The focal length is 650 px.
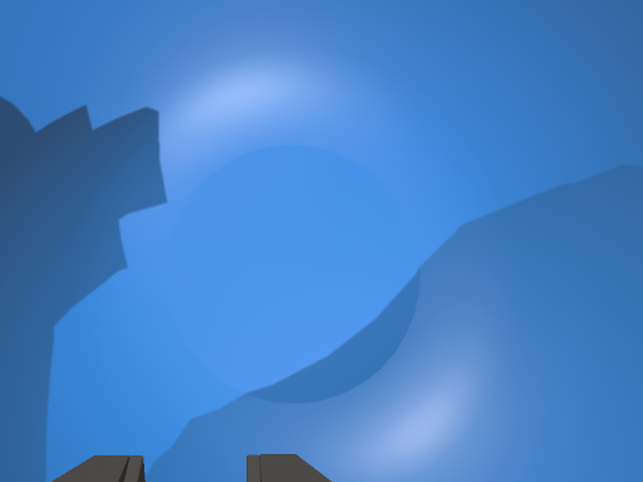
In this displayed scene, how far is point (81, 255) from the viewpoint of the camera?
0.509 feet

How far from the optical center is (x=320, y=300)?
179 mm

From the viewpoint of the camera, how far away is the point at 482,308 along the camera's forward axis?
7.20 inches

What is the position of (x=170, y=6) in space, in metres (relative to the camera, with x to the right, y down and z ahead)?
(-0.035, -0.055, 0.147)

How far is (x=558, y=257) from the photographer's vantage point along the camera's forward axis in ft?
0.573

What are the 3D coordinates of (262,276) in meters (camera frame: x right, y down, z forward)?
(-0.016, 0.010, 0.176)

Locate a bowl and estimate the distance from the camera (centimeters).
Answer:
[329, 222], 18.1 centimeters

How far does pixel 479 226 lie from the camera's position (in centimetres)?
18.4

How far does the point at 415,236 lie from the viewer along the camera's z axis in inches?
7.33

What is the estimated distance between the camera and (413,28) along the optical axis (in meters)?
0.166

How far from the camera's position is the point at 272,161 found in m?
0.178
